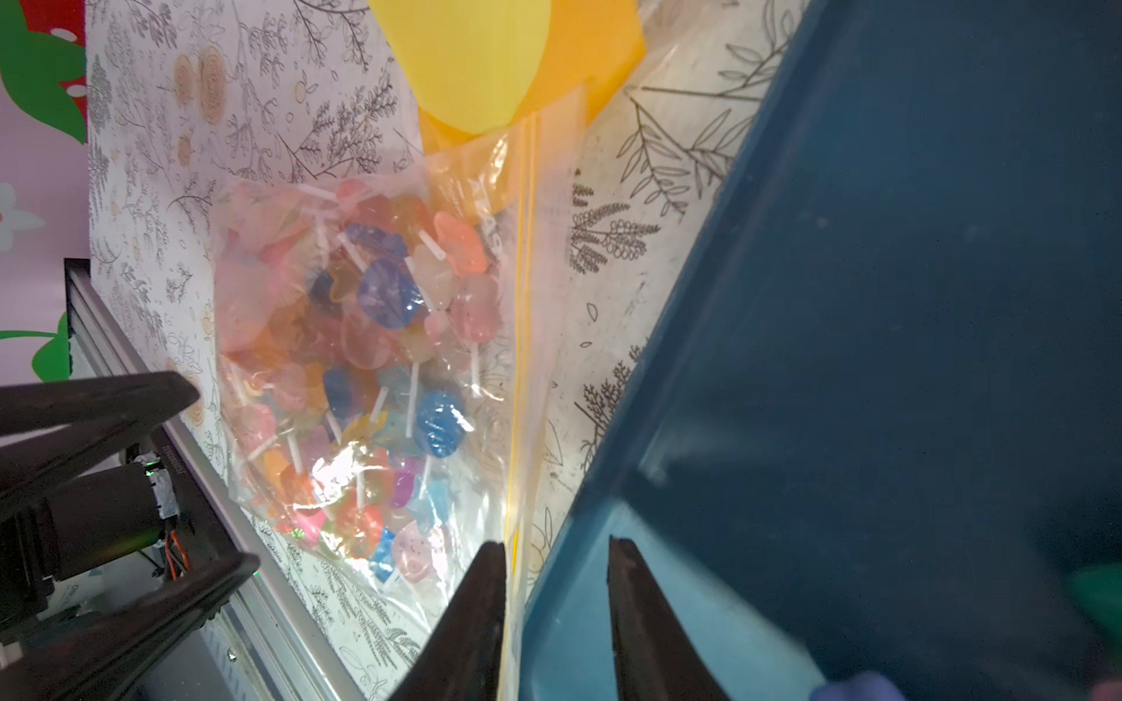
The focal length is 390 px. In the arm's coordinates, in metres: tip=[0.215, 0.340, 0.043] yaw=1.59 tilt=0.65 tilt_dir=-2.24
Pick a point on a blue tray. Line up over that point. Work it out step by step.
Blue tray: pixel (855, 471)
Going straight down, the gripper lands at: (606, 513)
Offset right in the image ≈ 0.059 m
Offset up in the image ≈ 0.025 m
Image right, in the arm's axes = (cos(yaw), sin(yaw)) = (cos(1.59), sin(1.59)) = (-0.019, 1.000)
Image up, in the arm's axes = (-sin(yaw), cos(yaw)) = (-1.000, -0.019)
Move = offset right × image right + offset up × image up = 0.059 × (-0.019, 1.000) + 0.025 × (-1.000, -0.019) = (-0.026, 0.059) m
Target = tip + move = (0.215, 0.340) + (-0.026, 0.059) = (0.189, 0.399) m
Distance to move = √((-0.026)² + 0.059²) = 0.064 m
Lined up before the move (within 0.02 m)? 0.064 ≥ 0.02, so no
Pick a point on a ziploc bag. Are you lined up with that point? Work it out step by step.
Ziploc bag: pixel (391, 283)
Going straight down, the gripper lands at: (606, 513)
Offset right in the image ≈ -0.075 m
Offset up in the image ≈ 0.067 m
Image right, in the arm's axes = (cos(yaw), sin(yaw)) = (cos(1.59), sin(1.59)) = (-0.019, 1.000)
Image up, in the arm's axes = (-sin(yaw), cos(yaw)) = (-1.000, -0.019)
Move = offset right × image right + offset up × image up = -0.075 × (-0.019, 1.000) + 0.067 × (-1.000, -0.019) = (-0.066, -0.076) m
Target = tip + move = (0.215, 0.340) + (-0.066, -0.076) = (0.149, 0.264) m
Distance to move = √((-0.066)² + (-0.076)²) = 0.101 m
Lined up (within 0.02 m)? 0.101 ≥ 0.02, so no
